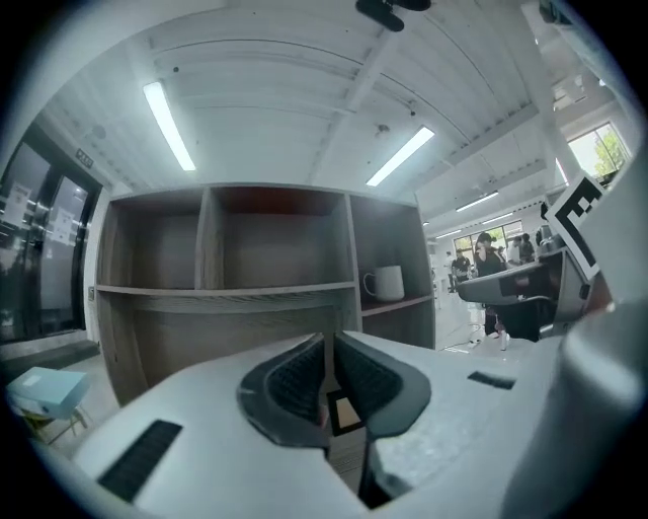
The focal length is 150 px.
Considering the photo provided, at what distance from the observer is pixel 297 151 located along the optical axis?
1.950 meters

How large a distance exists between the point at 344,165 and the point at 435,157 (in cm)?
160.3

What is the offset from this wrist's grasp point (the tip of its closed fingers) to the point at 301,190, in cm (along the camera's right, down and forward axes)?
(-6.0, -20.1, 20.3)

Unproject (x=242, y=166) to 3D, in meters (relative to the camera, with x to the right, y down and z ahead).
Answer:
(-1.333, -1.475, 2.076)

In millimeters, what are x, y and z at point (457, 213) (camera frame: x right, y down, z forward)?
(3795, -1285, 3497)

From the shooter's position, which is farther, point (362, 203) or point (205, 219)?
point (362, 203)

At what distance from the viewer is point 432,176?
230.1cm

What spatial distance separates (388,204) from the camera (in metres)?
0.394

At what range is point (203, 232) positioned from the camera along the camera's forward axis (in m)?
0.238

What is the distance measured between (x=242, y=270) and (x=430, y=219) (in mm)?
5059

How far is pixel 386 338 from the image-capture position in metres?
0.465

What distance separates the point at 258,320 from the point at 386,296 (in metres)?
0.337

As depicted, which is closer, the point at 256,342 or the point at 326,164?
the point at 256,342

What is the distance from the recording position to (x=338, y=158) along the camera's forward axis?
213.9cm

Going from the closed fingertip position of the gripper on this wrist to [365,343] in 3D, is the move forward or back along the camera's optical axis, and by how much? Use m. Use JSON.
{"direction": "back", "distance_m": 0.025}

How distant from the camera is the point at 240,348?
336mm

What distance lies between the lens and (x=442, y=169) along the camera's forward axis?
2.081 m

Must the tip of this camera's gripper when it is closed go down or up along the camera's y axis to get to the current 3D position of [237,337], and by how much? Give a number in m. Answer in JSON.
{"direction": "down", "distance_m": 0.152}

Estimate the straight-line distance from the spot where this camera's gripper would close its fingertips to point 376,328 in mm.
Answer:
424

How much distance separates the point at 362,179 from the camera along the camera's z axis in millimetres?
2698

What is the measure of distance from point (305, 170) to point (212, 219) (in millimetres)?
2536

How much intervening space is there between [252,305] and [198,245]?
0.191 metres

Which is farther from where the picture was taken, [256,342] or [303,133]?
[303,133]

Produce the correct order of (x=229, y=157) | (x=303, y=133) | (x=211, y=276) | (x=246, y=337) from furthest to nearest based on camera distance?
(x=229, y=157) > (x=303, y=133) > (x=246, y=337) > (x=211, y=276)

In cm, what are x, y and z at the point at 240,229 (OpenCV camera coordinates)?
(-23.1, -7.8, 38.2)

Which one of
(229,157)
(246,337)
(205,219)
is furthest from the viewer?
(229,157)

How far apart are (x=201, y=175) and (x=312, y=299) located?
10.041 ft
